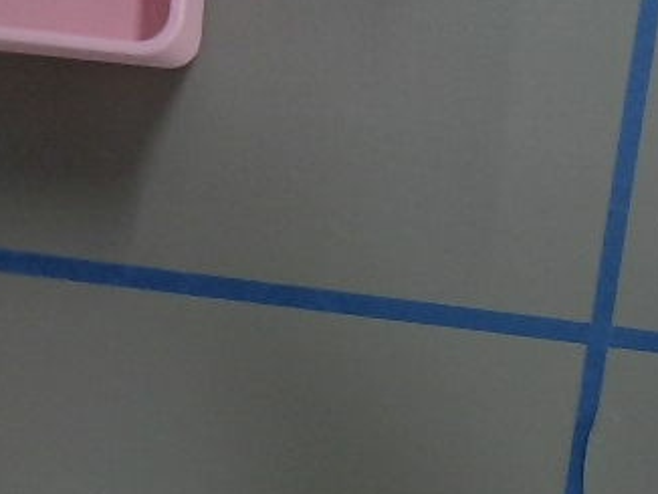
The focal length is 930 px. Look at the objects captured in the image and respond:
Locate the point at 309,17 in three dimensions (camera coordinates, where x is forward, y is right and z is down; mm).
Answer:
(404, -8, -99)

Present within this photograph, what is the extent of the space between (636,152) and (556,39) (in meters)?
0.06

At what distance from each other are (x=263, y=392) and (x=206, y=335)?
35 mm

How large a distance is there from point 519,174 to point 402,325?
8.5 centimetres

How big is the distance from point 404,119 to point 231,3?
0.09 metres

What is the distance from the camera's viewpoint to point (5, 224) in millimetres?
409

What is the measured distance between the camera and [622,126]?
408 millimetres

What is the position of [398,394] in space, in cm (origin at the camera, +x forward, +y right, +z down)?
(41.5, 3.1, 6.5)

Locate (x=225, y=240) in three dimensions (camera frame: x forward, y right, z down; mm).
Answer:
(410, -44, -3)

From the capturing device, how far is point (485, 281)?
41.2 cm

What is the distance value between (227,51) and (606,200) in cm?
17.9

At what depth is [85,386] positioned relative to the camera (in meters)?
0.41

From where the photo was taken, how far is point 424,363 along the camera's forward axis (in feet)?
1.36

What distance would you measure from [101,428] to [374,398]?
4.58 inches

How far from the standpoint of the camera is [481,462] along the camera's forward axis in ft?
1.37

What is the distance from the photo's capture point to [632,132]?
408mm

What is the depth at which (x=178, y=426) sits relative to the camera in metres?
0.41

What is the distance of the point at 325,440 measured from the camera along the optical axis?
41.6cm
